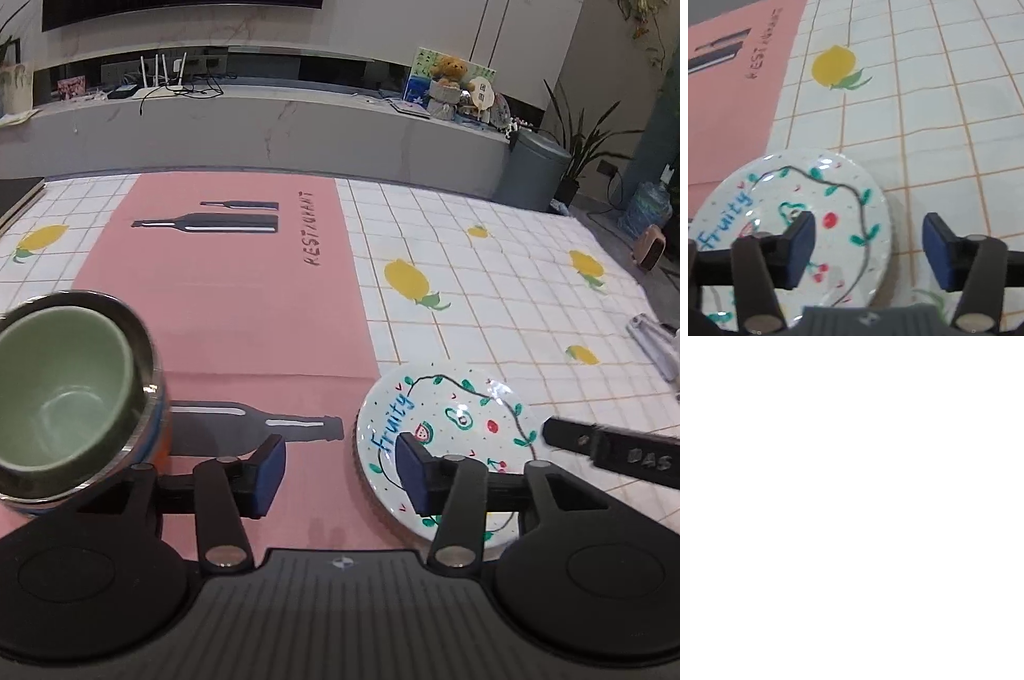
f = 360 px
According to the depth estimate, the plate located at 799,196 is 24.2 centimeters from the camera.
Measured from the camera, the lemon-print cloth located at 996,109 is 26.6 centimeters away.
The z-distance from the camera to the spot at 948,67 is 30.9 centimeters.
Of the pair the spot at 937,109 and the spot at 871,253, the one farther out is the spot at 937,109.
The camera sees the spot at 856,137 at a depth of 29.1 centimeters.
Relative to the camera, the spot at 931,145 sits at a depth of 26.3 centimeters.
